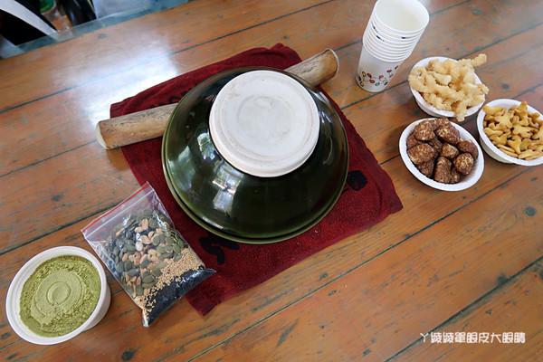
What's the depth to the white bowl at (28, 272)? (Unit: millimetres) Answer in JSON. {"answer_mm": 500}
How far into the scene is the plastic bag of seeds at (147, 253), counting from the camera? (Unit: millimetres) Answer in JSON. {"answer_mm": 535}
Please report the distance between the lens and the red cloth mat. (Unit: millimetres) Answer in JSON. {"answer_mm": 585}
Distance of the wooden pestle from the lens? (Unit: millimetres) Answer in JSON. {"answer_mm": 625}
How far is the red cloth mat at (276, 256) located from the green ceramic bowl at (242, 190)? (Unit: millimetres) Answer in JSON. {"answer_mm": 149}
